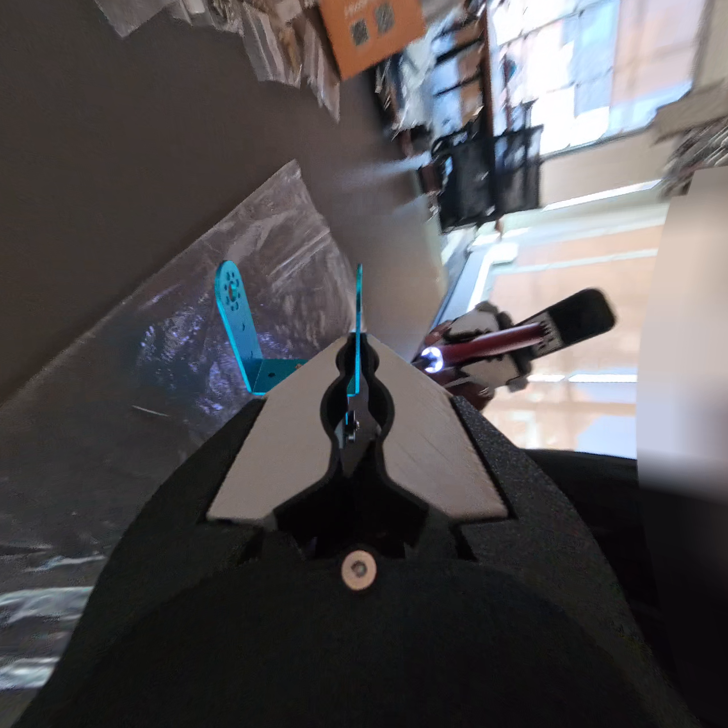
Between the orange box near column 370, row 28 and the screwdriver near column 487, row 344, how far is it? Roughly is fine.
0.3 metres
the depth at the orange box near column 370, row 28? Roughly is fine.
0.3 metres
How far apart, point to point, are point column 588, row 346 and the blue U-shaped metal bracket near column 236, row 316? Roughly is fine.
3.3 metres
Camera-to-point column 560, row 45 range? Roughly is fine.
4.3 metres
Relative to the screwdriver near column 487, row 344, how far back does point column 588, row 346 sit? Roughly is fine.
2.5 metres
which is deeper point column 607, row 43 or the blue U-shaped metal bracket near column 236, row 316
point column 607, row 43
